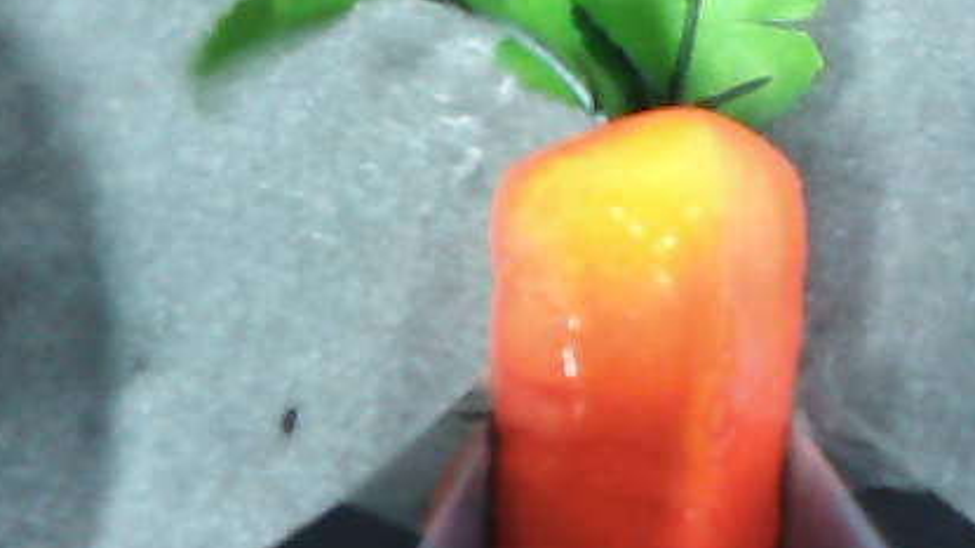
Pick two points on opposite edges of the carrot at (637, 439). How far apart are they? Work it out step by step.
Actual span ≈ 3.1 cm
Edge pixels: (499, 439), (785, 439)
Span in pixels = 785 - 499 = 286 px
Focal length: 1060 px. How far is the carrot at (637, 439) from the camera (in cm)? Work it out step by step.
Depth = focal length * actual span / span in pixels = 1060 * 3.1 / 286 = 11.5 cm
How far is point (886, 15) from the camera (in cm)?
15.5
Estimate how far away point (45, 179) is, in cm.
16.0
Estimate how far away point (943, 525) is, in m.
0.095
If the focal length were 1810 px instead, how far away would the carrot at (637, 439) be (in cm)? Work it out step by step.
Depth = focal length * actual span / span in pixels = 1810 * 3.1 / 286 = 19.6 cm
